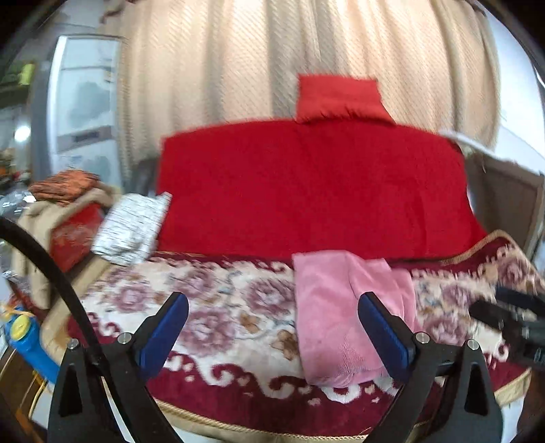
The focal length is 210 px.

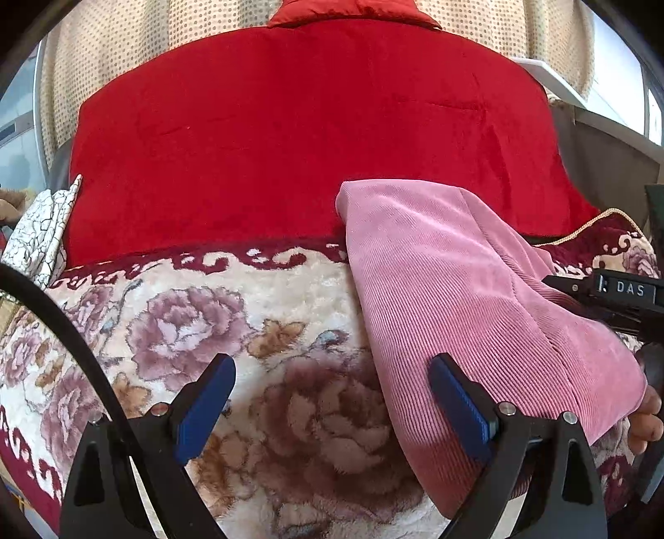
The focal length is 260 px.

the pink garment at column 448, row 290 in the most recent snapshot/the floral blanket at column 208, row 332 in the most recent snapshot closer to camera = pink garment
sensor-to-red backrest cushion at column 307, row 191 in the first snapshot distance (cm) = 70
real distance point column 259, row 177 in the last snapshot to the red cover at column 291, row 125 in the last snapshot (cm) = 11
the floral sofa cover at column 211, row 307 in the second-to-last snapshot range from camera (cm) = 44
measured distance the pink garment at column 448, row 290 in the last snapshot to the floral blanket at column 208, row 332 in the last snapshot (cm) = 21
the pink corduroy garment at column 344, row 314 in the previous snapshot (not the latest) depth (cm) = 32
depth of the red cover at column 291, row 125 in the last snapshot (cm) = 38
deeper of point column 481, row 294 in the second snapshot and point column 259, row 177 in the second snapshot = point column 259, row 177 in the second snapshot
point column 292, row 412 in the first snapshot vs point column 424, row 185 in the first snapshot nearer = point column 292, row 412 in the first snapshot
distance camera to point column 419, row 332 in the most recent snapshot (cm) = 13
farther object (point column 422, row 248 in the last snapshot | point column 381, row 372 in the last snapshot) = point column 422, row 248 in the last snapshot
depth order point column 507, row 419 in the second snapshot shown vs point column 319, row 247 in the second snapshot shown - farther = point column 319, row 247 in the second snapshot shown
